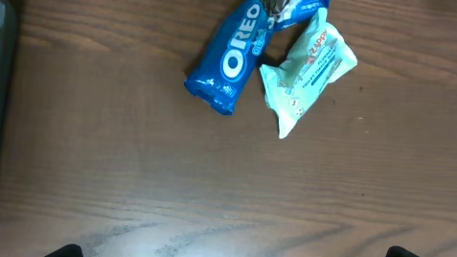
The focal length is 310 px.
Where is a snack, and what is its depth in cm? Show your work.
Location: (321, 58)
Opposite edges: (268, 106), (339, 35)
Span in pixels = √((339 - 268)² + (106 - 35)²) = 100 px
Physical span ≈ 10.5 cm
Distance = focal length · physical span / span in pixels = 310 · 10.5 / 100 = 32.5 cm
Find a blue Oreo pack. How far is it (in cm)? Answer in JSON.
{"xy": [285, 5], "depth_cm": 31.7}
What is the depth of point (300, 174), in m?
0.364
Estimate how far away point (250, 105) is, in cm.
35.6
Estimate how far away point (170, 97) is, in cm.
34.3
